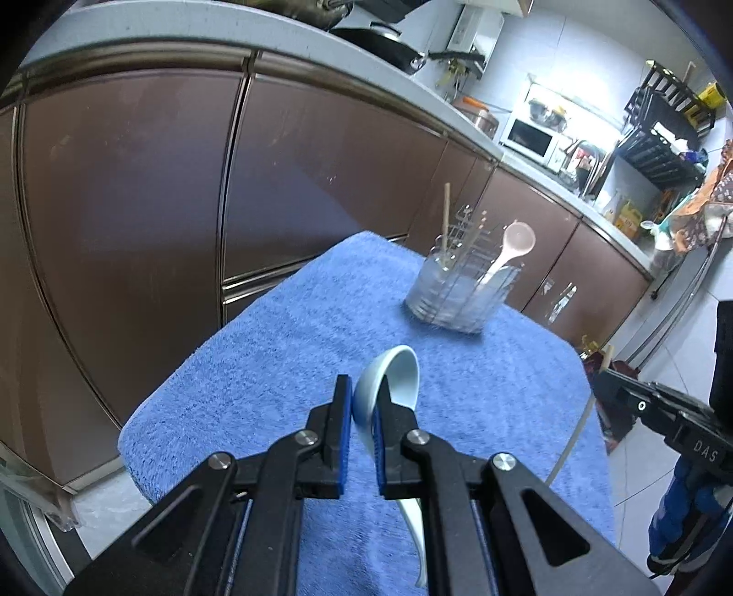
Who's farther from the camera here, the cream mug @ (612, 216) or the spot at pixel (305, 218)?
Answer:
Not found.
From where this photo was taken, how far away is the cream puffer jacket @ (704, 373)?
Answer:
Not in view.
is there a blue towel here
Return a boolean.
Answer:
True
